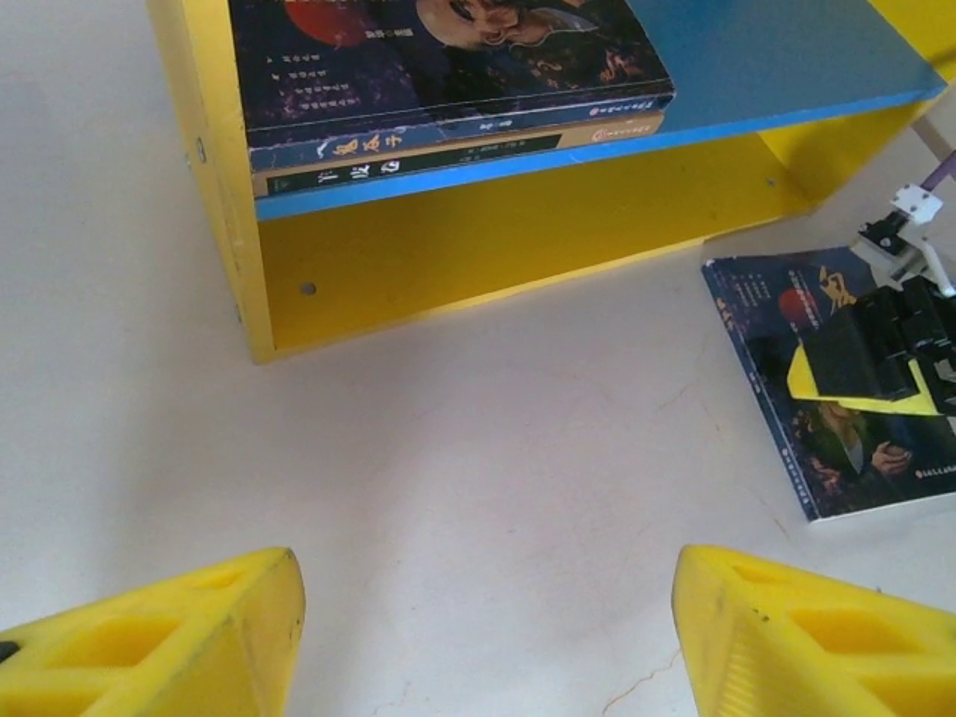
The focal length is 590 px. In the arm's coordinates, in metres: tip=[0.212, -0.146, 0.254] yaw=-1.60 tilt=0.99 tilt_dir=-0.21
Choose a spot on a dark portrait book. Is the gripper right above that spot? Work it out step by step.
Dark portrait book: pixel (344, 78)
Going straight down, the gripper lands at: (367, 655)
Offset right in the image: about -0.041 m
Offset up in the image: about 0.199 m
Image right, in the arm's axes = (cos(yaw), sin(yaw)) = (cos(-1.60), sin(-1.60)) = (-0.029, -1.000)
Image up, in the arm's axes = (-sin(yaw), cos(yaw)) = (1.000, -0.029)
Move = offset right * image right + offset up * image up = -0.041 * (-0.029, -1.000) + 0.199 * (1.000, -0.029) = (0.200, 0.035) m
New position = tip + move = (0.212, -0.146) + (0.200, 0.035) = (0.412, -0.111) m
Distance to move = sqrt(0.200^2 + 0.035^2) = 0.203 m
Lined up (within 0.02 m)? 0.203 >= 0.02, so no
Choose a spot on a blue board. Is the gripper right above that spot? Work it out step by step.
Blue board: pixel (755, 66)
Going straight down, the gripper lands at: (367, 655)
Offset right in the image: about 0.202 m
Offset up in the image: about 0.326 m
Image right, in the arm's axes = (cos(yaw), sin(yaw)) = (cos(-1.60), sin(-1.60)) = (-0.029, -1.000)
Image up, in the arm's axes = (-sin(yaw), cos(yaw)) = (1.000, -0.029)
Move = offset right * image right + offset up * image up = 0.202 * (-0.029, -1.000) + 0.326 * (1.000, -0.029) = (0.320, -0.211) m
New position = tip + move = (0.212, -0.146) + (0.320, -0.211) = (0.532, -0.357) m
Distance to move = sqrt(0.320^2 + (-0.211)^2) = 0.383 m
Lined up (within 0.02 m)? 0.383 >= 0.02, so no
